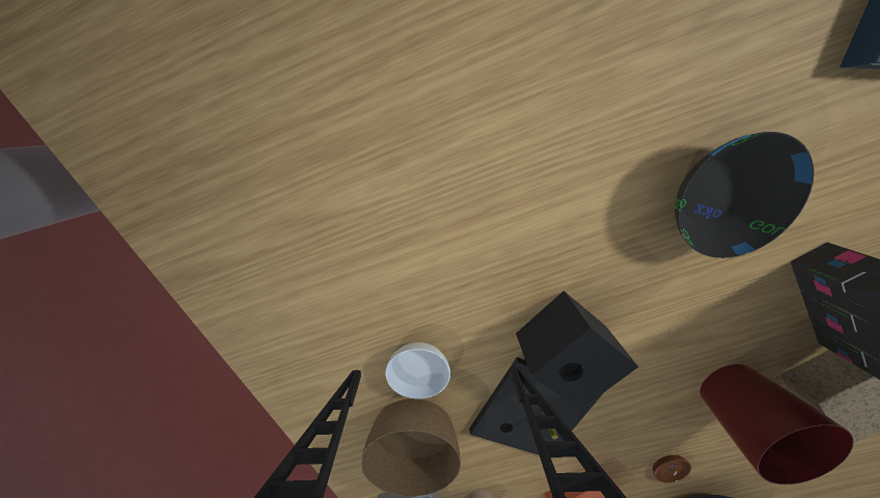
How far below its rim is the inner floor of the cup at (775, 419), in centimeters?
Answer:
Around 9 cm.
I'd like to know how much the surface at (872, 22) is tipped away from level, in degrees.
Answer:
Around 90°.
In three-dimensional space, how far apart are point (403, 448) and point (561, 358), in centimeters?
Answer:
Around 27 cm.
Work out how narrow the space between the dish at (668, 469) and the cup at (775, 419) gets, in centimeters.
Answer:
Around 10 cm.
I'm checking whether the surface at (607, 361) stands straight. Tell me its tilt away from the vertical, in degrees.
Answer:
Around 90°.
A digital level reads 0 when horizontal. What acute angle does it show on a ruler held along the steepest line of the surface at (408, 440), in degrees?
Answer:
Around 0°.
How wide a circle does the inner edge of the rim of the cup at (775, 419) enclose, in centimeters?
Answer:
Around 9 cm.
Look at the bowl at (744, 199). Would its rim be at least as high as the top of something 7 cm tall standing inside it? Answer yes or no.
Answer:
No.
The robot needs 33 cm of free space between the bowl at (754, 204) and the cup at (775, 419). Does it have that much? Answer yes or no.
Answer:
No.
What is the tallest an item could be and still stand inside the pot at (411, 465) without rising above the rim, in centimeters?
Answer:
Around 4 cm.
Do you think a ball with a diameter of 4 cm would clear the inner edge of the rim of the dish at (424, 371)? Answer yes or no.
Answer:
Yes.
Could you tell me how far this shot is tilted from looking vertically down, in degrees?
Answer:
Around 23°.
